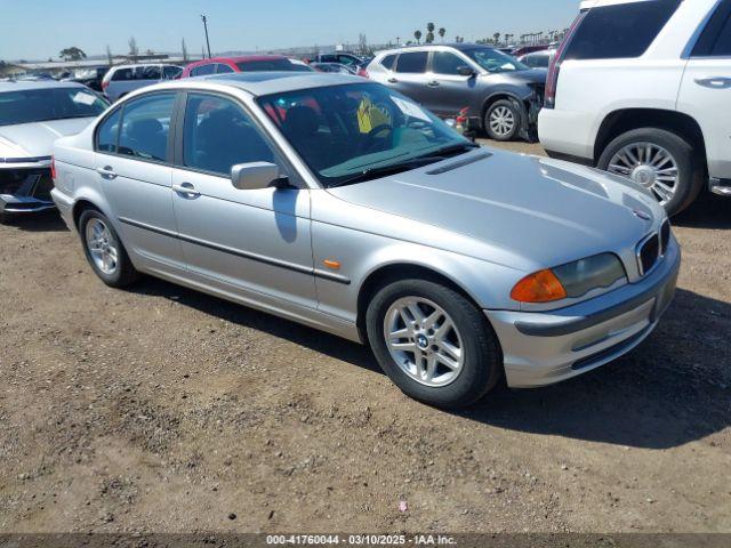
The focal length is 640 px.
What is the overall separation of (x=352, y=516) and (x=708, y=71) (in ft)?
15.5

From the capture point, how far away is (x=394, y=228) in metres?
3.19

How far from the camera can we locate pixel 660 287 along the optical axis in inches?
127

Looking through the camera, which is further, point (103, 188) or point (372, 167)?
point (103, 188)

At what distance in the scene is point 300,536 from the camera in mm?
2611

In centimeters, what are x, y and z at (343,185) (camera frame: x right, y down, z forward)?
(-12, -49, 356)

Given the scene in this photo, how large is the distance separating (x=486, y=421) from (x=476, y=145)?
6.60 feet

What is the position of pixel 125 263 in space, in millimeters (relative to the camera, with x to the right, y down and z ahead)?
(-1893, -85, 5047)

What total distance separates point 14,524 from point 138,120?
2.92 m

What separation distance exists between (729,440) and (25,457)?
342cm

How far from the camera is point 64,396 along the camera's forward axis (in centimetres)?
376

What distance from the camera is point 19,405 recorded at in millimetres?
3703

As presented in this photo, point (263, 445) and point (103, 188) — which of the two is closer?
point (263, 445)

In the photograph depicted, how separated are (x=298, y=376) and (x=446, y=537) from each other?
4.89ft

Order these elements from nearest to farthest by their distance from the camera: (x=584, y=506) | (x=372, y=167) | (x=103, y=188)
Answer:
(x=584, y=506) < (x=372, y=167) < (x=103, y=188)

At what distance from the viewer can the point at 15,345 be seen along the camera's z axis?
4473 mm

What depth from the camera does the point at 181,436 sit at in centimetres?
331

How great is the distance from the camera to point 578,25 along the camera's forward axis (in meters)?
6.22

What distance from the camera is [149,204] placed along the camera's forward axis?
4434mm

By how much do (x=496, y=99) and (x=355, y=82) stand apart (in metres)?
6.92

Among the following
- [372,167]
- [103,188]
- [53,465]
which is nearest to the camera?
[53,465]

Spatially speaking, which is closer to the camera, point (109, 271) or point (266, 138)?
point (266, 138)

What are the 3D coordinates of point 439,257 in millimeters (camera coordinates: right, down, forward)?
(348, -78, 3027)
